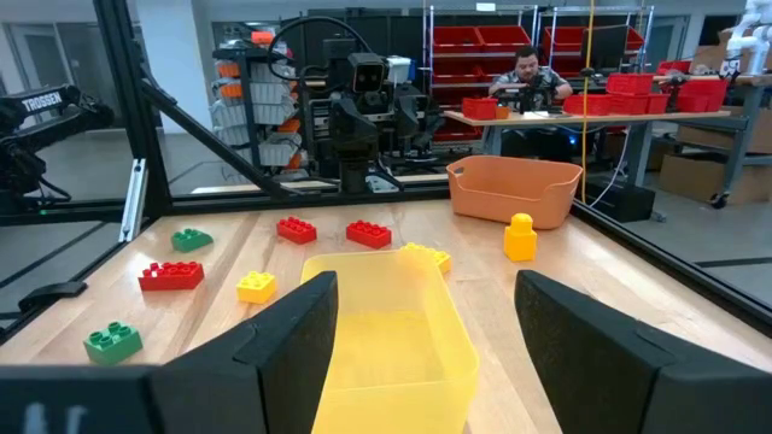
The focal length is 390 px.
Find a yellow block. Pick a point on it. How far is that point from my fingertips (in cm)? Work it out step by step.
Where the fingertips would meet: at (425, 285), depth ≈ 10.9 cm
Yellow block: at (519, 233), depth ≈ 49.2 cm
Forward = object depth - fingertip depth = 49.2 - 10.9 = 38.3 cm
Right of the fingertips ≈ 15.6 cm
Down from the fingertips ≈ -0.1 cm
Total distance = √(forward² + right² + down²) = √(38.3² + 15.6² + (-0.1)²) = 41.4 cm
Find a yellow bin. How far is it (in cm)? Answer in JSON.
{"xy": [387, 392], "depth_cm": 22.6}
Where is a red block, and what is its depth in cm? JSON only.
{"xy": [170, 276], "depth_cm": 45.0}
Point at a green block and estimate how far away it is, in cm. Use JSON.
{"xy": [111, 344], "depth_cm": 33.6}
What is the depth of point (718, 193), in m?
2.896
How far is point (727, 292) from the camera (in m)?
0.387
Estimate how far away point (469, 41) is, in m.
3.656
